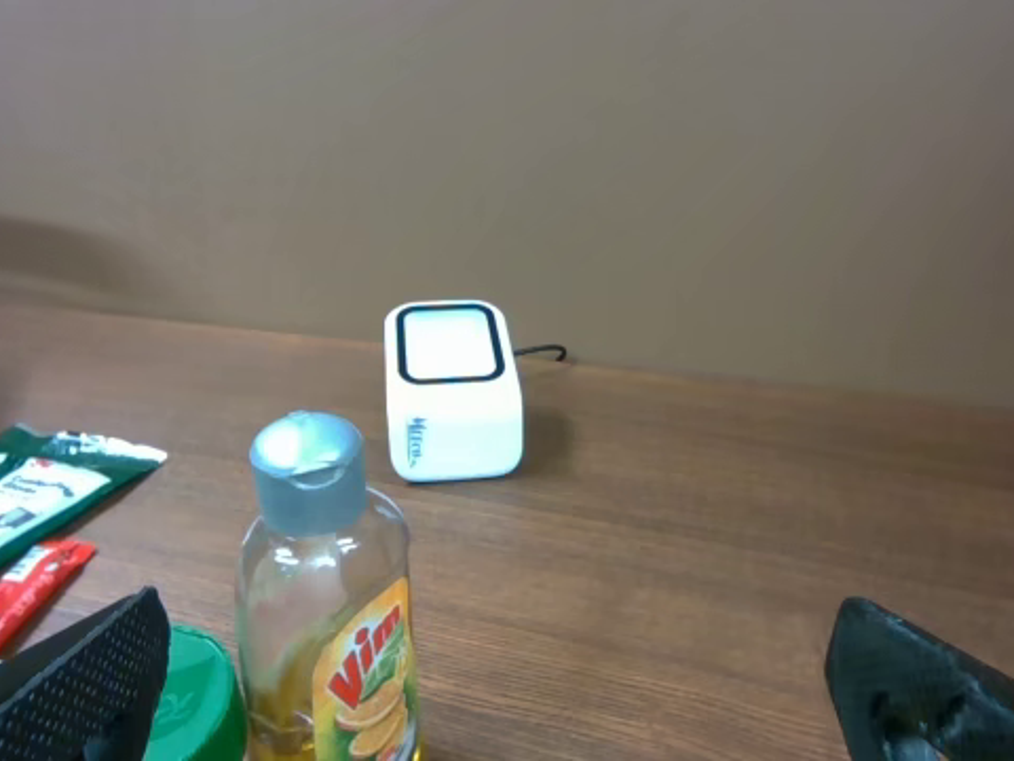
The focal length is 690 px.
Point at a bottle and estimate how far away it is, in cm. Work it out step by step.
Position in the image: (324, 584)
Edges: (237, 593), (408, 583)
Size in the image = √((408 - 237)² + (593 - 583)²) = 171 px
Real size ≈ 5.1 cm
Depth = focal length × real size / size in the image = 690 × 5.1 / 171 = 20.6 cm
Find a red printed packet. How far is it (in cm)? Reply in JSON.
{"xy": [28, 584], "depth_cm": 35.8}
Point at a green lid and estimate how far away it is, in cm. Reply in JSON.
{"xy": [201, 715], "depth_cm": 20.5}
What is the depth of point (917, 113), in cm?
49.4
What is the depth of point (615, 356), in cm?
63.7
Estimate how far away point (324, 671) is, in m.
0.206
